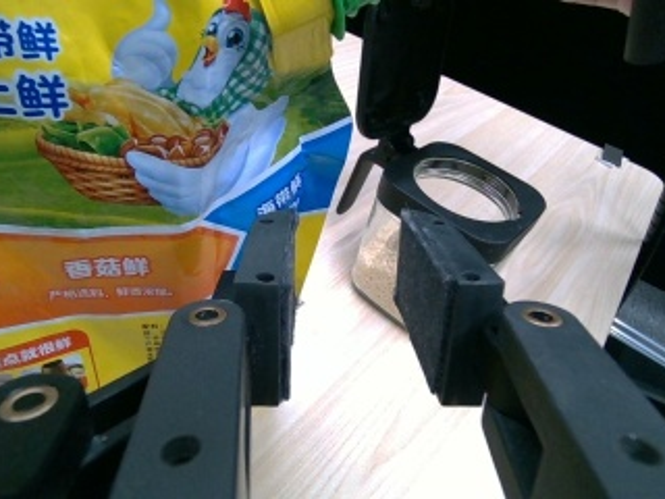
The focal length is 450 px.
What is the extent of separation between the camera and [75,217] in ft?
0.320

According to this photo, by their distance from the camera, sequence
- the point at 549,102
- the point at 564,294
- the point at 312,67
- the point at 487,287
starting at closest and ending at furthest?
the point at 487,287
the point at 312,67
the point at 564,294
the point at 549,102

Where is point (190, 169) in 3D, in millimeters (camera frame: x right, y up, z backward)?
(-32, 18, -100)

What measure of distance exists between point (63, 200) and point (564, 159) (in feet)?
1.656

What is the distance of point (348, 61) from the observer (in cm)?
57.3

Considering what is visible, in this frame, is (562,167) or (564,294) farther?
(562,167)

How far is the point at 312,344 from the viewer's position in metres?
0.246

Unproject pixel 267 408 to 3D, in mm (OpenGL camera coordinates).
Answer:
(-31, -76, -213)

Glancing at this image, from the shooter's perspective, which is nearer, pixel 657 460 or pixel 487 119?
pixel 657 460

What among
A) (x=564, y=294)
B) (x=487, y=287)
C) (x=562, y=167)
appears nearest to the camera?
(x=487, y=287)

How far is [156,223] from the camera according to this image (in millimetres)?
105

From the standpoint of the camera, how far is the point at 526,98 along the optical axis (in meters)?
1.131

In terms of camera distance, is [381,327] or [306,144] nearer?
[306,144]

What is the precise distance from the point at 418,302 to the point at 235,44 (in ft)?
0.216

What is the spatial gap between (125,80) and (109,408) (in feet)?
0.198

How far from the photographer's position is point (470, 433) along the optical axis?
0.743 ft

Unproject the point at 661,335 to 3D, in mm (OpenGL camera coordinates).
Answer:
(912, -239, -1271)

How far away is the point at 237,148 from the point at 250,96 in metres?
0.013

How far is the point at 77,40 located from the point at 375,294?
8.37 inches

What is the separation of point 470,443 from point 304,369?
8.9cm

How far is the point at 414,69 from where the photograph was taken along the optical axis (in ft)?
0.793

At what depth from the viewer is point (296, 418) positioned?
0.696ft

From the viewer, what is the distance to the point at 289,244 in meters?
0.094
